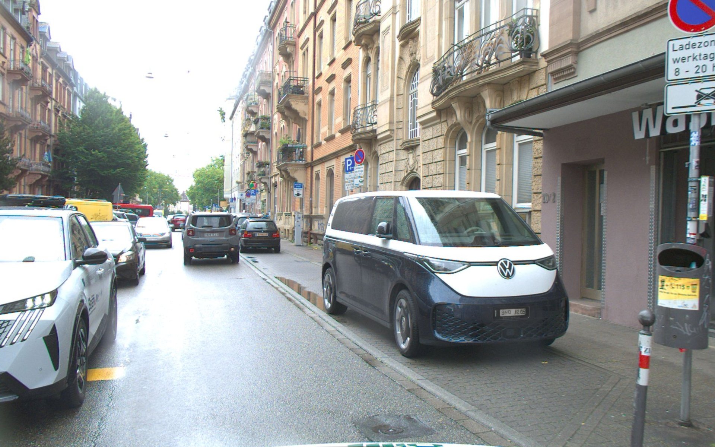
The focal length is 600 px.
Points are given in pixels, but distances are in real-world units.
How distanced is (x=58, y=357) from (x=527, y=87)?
9.47m

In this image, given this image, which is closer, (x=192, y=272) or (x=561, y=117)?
(x=561, y=117)

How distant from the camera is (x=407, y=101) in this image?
732 inches

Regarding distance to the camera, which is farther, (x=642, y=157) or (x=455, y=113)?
(x=455, y=113)

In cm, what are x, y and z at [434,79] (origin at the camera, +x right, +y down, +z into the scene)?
(175, -334, 1494)

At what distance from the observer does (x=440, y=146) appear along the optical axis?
51.1ft

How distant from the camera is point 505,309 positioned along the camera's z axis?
6388 millimetres

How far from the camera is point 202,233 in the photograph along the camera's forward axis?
62.4 ft

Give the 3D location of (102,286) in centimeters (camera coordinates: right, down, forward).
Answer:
(-284, 69, 655)

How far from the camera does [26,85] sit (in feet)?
164

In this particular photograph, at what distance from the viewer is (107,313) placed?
7034mm

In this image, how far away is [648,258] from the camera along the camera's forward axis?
830 centimetres

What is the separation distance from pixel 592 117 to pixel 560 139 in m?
0.88

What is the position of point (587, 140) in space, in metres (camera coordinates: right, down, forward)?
(3.59, -1.21, 9.62)

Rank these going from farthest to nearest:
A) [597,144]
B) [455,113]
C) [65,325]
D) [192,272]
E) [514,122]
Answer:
[192,272]
[455,113]
[514,122]
[597,144]
[65,325]

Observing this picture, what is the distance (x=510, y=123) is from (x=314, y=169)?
21558 millimetres

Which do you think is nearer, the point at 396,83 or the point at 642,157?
the point at 642,157

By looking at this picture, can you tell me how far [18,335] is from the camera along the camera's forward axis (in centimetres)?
422

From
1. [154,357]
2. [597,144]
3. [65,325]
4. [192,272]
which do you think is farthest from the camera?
[192,272]

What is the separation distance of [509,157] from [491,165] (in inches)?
47.0

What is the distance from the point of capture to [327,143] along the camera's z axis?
2834 cm

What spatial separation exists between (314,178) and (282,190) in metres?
11.2

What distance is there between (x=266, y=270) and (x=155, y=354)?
33.9 feet
